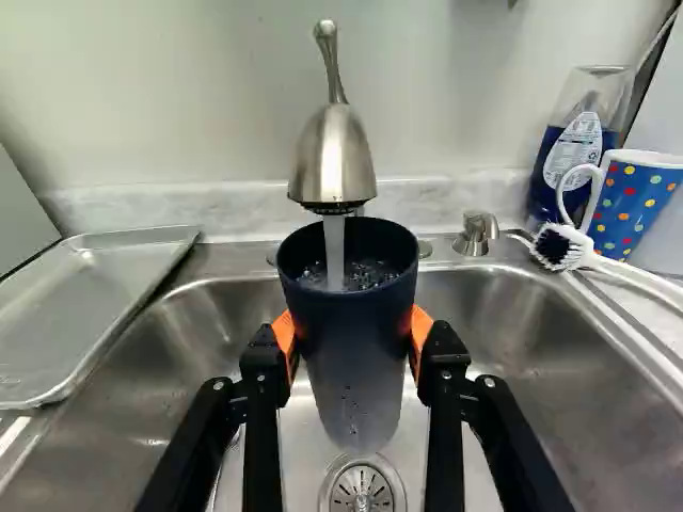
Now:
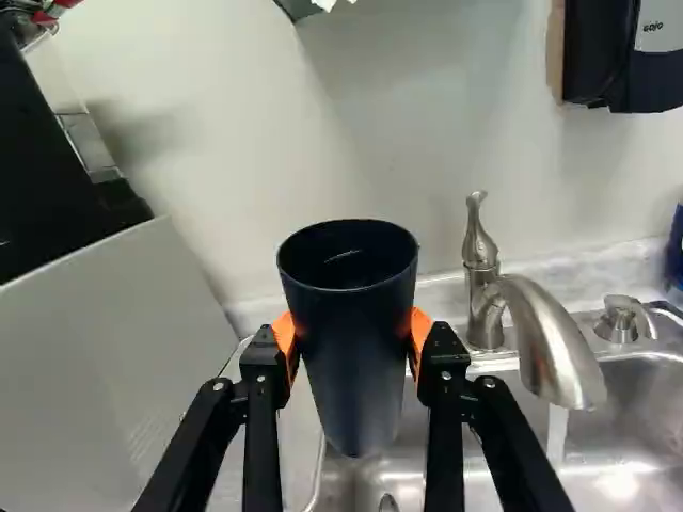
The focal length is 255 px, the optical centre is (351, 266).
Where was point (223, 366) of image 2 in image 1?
[26, 262]
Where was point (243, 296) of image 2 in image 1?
[70, 183]
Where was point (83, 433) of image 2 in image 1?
out of view
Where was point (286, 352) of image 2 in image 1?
on the gripper
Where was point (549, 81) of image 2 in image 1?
out of view
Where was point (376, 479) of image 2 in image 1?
hidden
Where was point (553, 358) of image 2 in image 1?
[317, 154]
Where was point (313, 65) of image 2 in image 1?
out of view
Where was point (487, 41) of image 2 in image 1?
out of view
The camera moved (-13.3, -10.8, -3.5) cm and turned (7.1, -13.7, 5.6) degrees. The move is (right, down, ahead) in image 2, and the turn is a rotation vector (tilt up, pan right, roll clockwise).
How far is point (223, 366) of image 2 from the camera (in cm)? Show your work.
Same point in image 1: (26, 262)
Lens distortion: too large to triangulate
Depth ≈ 49.6 cm
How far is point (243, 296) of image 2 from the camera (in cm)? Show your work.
Same point in image 1: (70, 183)
Lens distortion: too large to triangulate
Depth ≈ 56.2 cm
